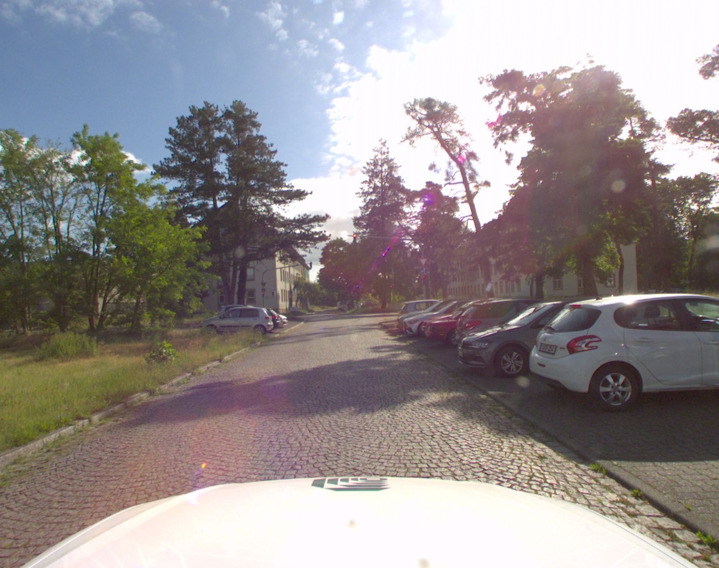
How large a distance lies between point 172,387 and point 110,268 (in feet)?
54.6

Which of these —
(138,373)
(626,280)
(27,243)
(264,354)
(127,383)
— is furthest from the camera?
(626,280)

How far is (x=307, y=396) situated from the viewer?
732cm

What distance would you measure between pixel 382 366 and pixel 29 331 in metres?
20.9

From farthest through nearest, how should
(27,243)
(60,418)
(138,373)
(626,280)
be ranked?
(626,280) → (27,243) → (138,373) → (60,418)

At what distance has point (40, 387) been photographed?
8323 mm

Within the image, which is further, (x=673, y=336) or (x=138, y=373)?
(x=138, y=373)

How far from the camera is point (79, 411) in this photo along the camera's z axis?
6515 millimetres

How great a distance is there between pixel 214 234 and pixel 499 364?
125 ft

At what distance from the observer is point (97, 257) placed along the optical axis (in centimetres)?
2058

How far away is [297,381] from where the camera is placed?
893 cm

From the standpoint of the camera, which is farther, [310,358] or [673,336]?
[310,358]

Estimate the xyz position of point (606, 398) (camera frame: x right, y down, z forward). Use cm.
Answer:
(321, 148, 611)

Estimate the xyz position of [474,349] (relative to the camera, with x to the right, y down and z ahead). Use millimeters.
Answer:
(2257, 1269, 9155)

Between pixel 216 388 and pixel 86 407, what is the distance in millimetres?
2315

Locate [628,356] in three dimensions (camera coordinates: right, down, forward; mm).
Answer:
(3502, 935, 6144)

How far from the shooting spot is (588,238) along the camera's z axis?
921 inches

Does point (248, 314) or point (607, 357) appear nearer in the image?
point (607, 357)

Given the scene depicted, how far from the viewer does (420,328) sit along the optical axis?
17798mm

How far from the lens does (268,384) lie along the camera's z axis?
867cm

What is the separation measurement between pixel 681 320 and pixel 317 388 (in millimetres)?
5478

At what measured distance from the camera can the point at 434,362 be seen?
11.7 metres

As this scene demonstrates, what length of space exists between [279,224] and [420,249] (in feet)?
77.4
